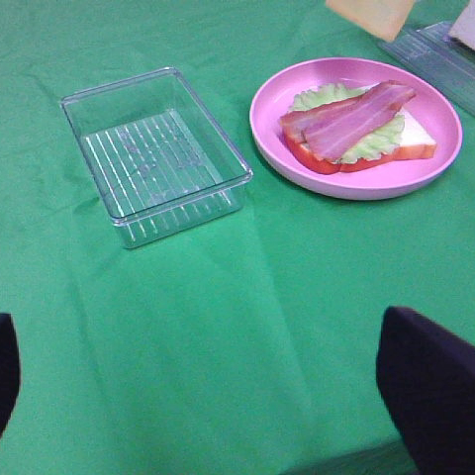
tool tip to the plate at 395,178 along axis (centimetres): 35.6
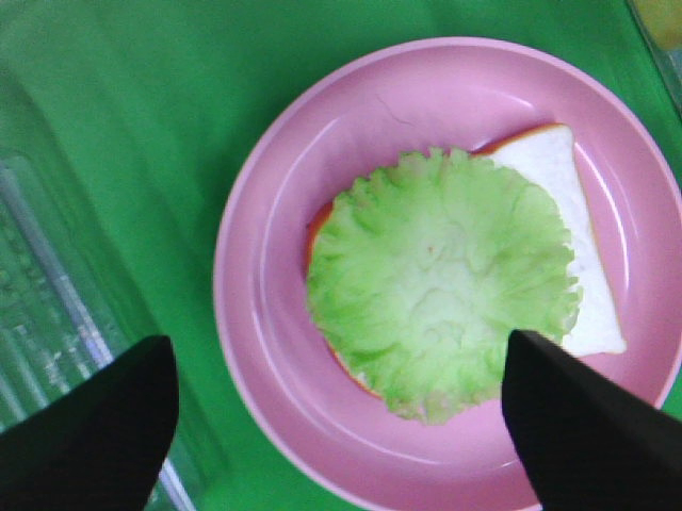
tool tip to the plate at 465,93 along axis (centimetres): 14.6
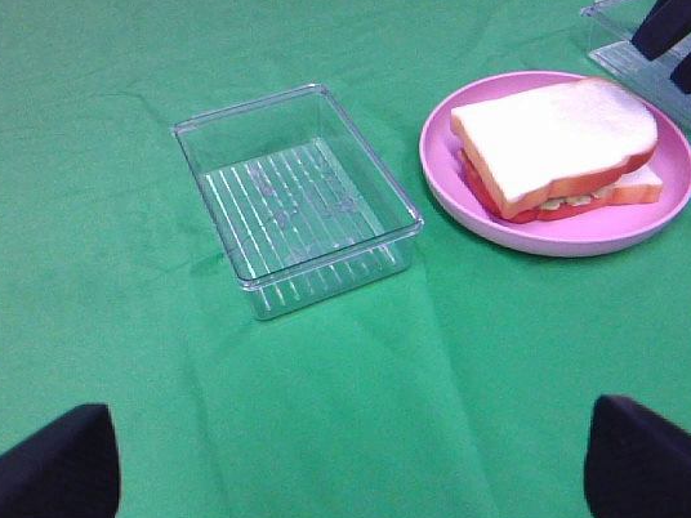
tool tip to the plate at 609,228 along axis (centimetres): 35.5
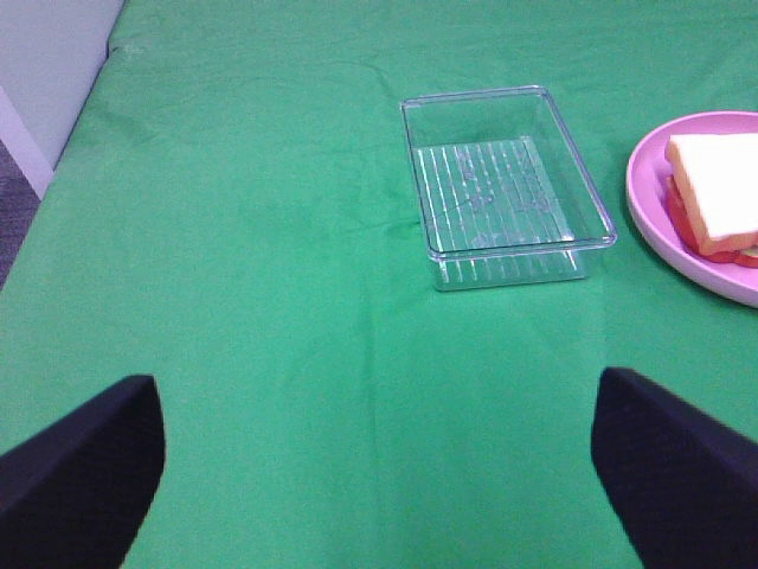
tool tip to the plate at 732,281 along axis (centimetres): 26.8
